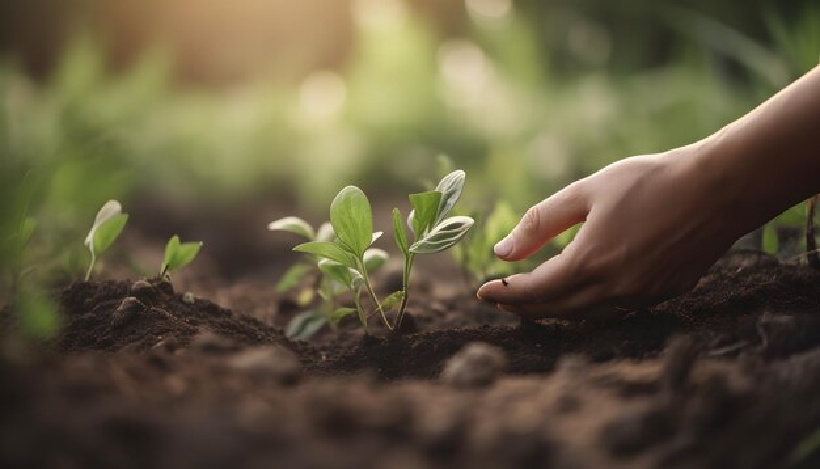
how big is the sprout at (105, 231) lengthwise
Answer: 5.6 cm
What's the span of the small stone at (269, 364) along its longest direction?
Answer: 3.7 cm
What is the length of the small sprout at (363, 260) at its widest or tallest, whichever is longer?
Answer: 14.7 cm
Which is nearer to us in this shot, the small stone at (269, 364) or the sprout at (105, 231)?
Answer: the small stone
